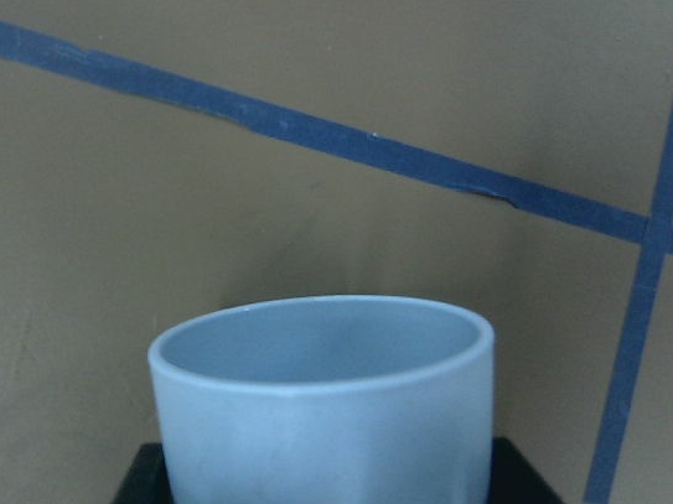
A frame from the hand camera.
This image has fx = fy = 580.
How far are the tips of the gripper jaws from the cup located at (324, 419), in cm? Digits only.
5.8
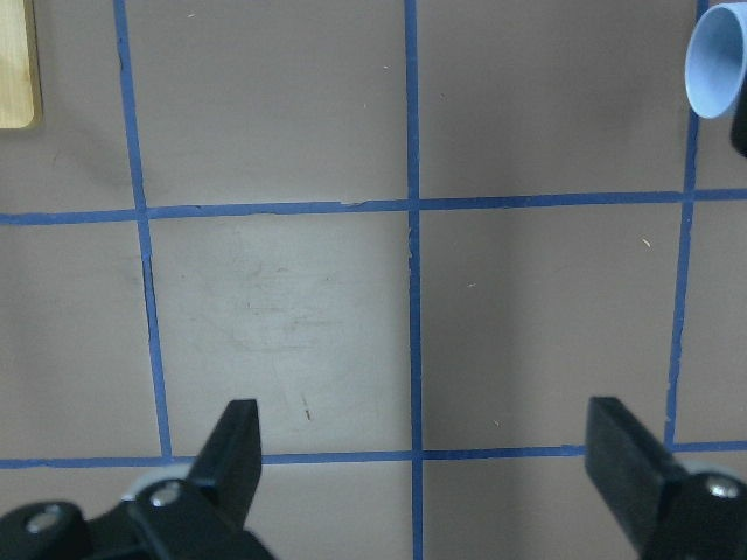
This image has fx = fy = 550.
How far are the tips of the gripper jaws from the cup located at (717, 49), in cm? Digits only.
36.6
